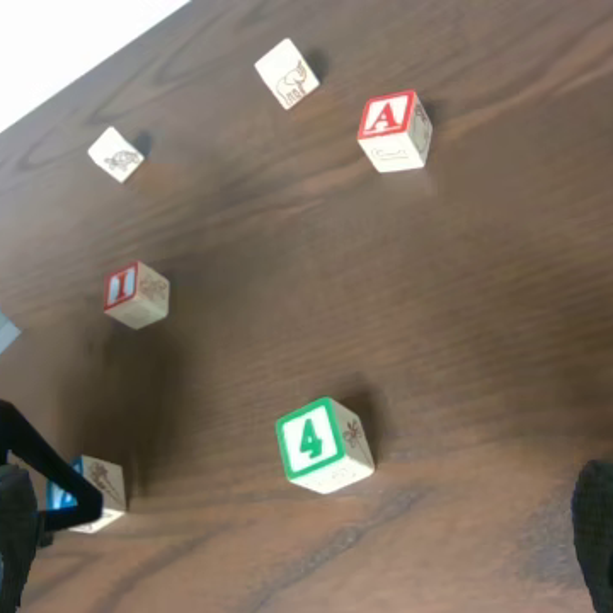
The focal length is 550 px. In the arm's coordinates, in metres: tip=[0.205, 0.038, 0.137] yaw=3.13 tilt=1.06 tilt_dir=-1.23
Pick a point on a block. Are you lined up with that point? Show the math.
Block: pixel (322, 436)
Where the gripper would land if lowered straight down: (506, 573)
Error right in the picture ≈ -0.061 m
Error up in the picture ≈ 0.053 m
Picture right, in the arm's axes = (cos(yaw), sin(yaw)) = (cos(3.13), sin(3.13)) = (-1.000, 0.012)
Picture up, in the arm's axes = (-sin(yaw), cos(yaw)) = (-0.012, -1.000)
Move = error right × picture right + error up × picture up = -0.061 × (-1.000, 0.012) + 0.053 × (-0.012, -1.000) = (0.060, -0.054) m
Target = tip + move = (0.205, 0.038) + (0.060, -0.054) = (0.265, -0.016) m
Length of the move = √(0.060² + (-0.054)²) = 0.081 m
Lined up (within 0.02 m)? 0.081 ≥ 0.02, so no
